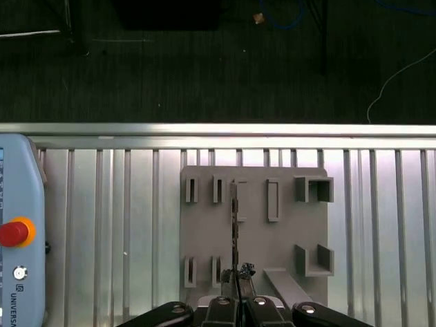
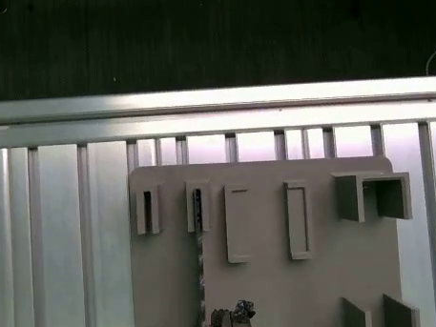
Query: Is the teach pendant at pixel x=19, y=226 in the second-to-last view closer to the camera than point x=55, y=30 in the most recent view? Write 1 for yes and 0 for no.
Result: 1
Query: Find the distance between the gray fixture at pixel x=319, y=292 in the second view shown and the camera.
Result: 29.4cm.
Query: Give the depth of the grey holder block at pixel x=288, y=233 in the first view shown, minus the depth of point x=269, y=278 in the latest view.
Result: 8.7cm.
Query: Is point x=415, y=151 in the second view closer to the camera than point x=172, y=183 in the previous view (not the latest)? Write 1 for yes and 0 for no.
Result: 1
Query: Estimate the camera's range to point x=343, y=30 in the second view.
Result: 116.8cm.
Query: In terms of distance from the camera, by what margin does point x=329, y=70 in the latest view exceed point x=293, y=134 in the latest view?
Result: 84.6cm.
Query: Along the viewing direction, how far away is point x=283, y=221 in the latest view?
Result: 29.6cm.
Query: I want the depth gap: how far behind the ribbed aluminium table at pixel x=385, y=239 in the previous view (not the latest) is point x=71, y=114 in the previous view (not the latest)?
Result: 77.8cm.
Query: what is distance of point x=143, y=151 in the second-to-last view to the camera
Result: 38.6cm.
